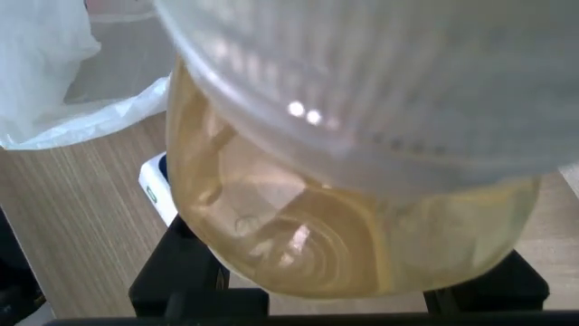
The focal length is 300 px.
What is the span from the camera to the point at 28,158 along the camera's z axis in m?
0.278

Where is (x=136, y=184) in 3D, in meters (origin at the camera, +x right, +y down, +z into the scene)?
(-0.159, 0.023, 0.308)

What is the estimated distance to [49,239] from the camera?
0.265 m

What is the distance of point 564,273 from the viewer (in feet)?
1.215

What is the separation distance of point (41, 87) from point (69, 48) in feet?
0.167

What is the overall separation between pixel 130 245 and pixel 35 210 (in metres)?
0.087

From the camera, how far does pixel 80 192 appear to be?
0.286 m

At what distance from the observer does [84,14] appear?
12.03 inches

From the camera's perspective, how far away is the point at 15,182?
0.269 metres

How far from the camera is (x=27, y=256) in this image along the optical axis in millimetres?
255

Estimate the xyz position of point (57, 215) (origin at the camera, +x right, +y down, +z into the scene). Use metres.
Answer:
(-0.215, 0.049, 0.273)

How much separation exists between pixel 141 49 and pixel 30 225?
0.220 m

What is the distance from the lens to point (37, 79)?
27.4 cm

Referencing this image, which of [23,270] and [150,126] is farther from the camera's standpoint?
[150,126]

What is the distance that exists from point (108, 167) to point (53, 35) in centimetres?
13.4

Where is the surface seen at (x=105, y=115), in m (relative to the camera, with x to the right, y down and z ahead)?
(-0.149, -0.038, 0.240)

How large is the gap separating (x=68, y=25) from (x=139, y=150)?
0.138 meters

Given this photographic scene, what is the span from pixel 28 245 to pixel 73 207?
4.4 cm

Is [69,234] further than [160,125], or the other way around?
[160,125]

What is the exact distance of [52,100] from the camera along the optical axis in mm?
285

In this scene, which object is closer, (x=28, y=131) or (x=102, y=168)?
(x=28, y=131)
